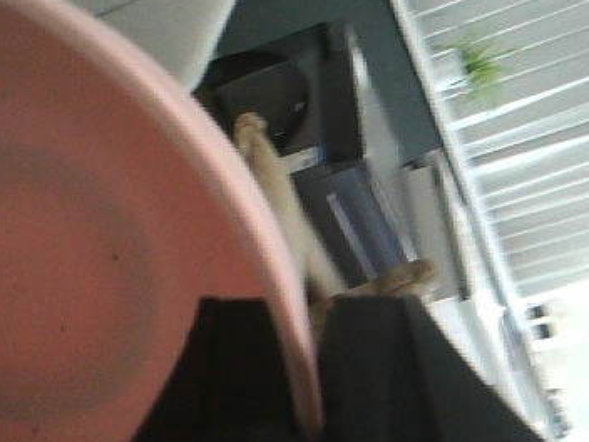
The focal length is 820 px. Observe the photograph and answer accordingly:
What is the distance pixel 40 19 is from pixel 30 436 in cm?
9.4

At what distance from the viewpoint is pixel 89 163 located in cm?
14.3

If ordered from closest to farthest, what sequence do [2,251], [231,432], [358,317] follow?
[231,432]
[358,317]
[2,251]

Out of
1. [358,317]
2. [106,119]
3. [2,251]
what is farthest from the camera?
[2,251]

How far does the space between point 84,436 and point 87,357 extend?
0.01 metres

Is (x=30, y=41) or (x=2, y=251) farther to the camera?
(x=2, y=251)

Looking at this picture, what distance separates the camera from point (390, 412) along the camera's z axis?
88mm

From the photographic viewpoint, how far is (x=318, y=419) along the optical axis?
0.09 m

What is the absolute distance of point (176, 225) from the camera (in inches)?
5.53

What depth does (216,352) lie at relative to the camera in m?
0.10

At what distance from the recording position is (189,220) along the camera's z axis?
5.40 inches

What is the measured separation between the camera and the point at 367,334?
100mm

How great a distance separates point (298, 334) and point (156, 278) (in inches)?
2.33

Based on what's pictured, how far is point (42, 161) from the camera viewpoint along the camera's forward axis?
0.15 m

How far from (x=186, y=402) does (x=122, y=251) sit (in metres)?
0.07

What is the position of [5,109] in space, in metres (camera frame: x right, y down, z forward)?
(-0.049, -0.019, 0.140)

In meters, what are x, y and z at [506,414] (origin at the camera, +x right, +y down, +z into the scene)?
(0.021, 0.019, 0.083)

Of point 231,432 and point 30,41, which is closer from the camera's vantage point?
point 231,432

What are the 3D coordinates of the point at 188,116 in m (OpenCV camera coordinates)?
(-0.013, -0.013, 0.098)

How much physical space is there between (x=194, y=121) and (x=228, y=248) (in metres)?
0.04

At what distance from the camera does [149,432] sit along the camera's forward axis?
0.08 m

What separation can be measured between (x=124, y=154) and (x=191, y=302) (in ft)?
0.09

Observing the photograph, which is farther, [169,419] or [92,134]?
[92,134]
